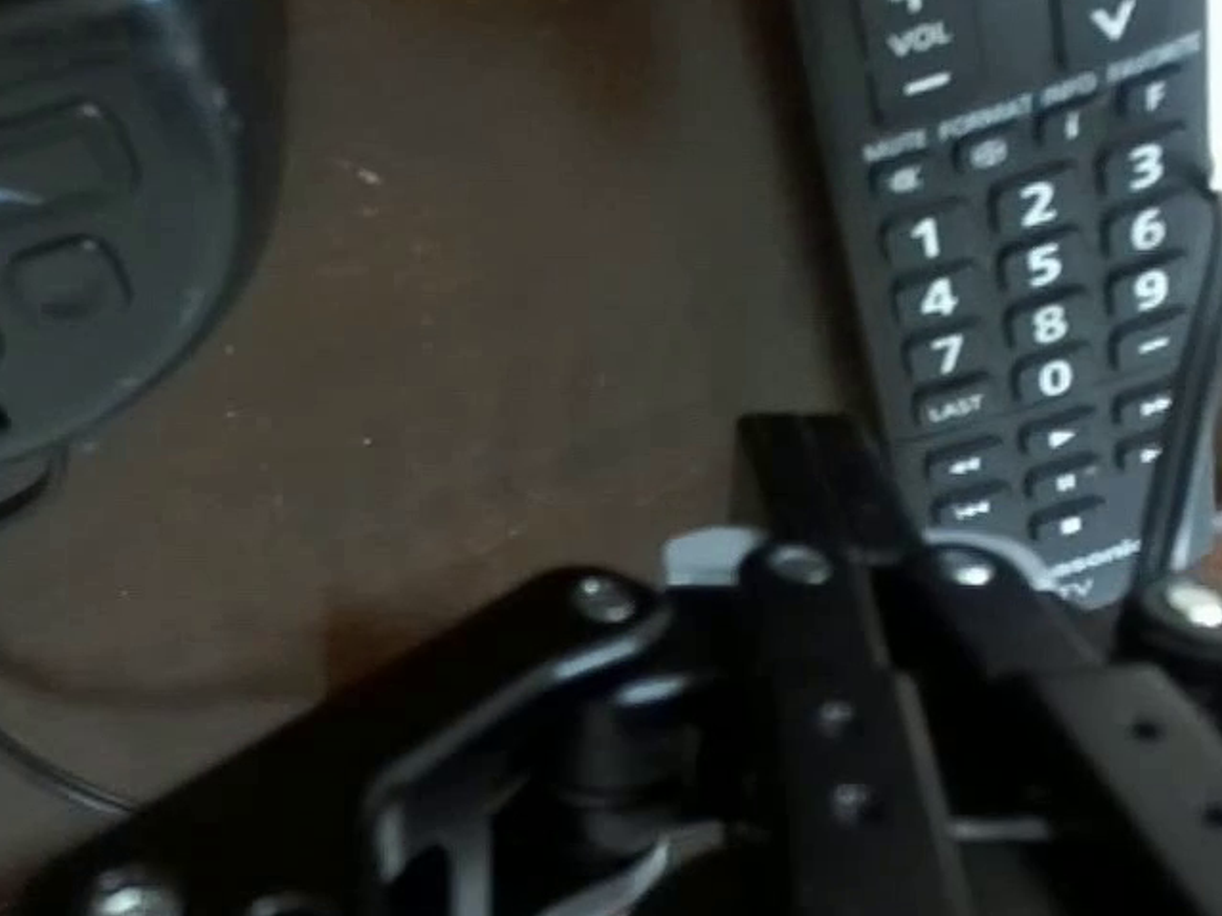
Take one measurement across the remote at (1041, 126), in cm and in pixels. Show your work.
Real span ≈ 5.1 cm
Edge pixels: (817, 132), (1205, 123)
Span in the image = √((1205 − 817)² + (132 − 123)²) = 388 px
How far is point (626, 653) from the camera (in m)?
0.115
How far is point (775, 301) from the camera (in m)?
0.218
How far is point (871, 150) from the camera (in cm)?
17.5
